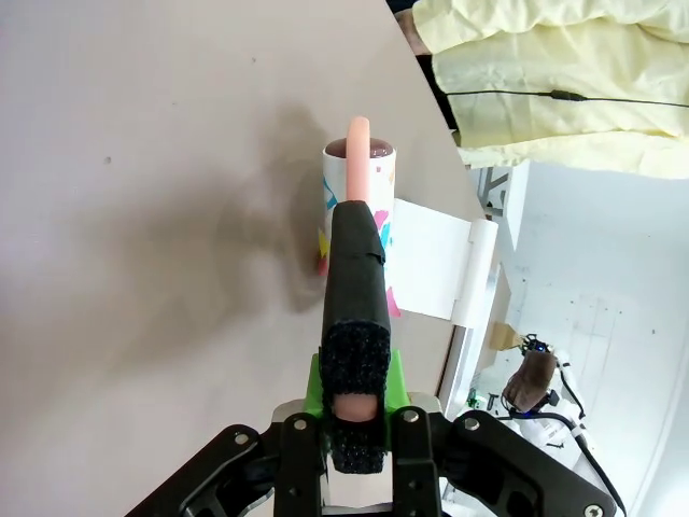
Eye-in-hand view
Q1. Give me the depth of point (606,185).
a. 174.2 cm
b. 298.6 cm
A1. b. 298.6 cm

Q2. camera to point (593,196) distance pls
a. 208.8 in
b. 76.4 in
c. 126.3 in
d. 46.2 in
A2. c. 126.3 in

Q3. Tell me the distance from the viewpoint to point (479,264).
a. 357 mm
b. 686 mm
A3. a. 357 mm

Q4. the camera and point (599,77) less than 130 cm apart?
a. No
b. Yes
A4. b. Yes

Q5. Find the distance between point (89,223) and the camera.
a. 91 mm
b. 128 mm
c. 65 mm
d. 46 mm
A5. b. 128 mm

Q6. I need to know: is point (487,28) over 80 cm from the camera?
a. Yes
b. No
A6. b. No

